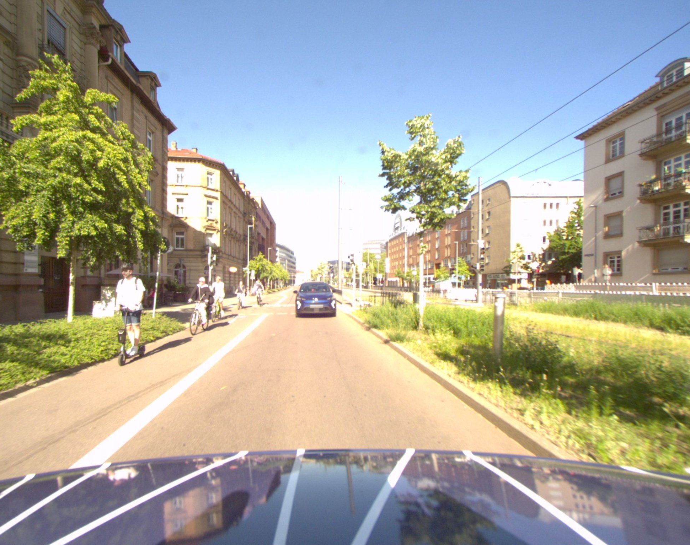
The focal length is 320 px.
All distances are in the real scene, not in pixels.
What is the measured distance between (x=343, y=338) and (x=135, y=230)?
6805 mm

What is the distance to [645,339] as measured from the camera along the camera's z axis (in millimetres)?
10226

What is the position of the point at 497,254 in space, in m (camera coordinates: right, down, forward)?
(25.88, -2.96, 61.38)

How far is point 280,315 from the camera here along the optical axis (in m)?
15.7

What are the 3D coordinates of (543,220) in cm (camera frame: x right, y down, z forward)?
(3119, -816, 5793)

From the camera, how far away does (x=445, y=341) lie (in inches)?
289

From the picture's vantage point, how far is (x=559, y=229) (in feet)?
191

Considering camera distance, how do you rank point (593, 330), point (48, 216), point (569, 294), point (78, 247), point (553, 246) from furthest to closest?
point (553, 246) → point (569, 294) → point (593, 330) → point (78, 247) → point (48, 216)

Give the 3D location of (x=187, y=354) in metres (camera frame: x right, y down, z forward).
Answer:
(-3.88, 1.99, 7.35)

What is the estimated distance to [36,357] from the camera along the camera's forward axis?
5114 mm

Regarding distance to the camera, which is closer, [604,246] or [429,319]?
[429,319]

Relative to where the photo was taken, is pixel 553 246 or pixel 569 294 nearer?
pixel 569 294

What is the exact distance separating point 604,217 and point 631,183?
3.16 metres

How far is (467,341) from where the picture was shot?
28.6ft

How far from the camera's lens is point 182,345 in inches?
333

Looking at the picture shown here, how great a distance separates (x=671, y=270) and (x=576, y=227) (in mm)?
28799

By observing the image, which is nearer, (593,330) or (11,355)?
(11,355)

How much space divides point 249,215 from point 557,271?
50.4 meters

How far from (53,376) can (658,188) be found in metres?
35.4

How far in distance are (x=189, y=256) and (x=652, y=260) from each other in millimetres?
40803

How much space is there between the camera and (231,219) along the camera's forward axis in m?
43.7

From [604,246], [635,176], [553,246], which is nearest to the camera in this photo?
[635,176]

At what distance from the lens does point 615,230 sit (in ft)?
99.0
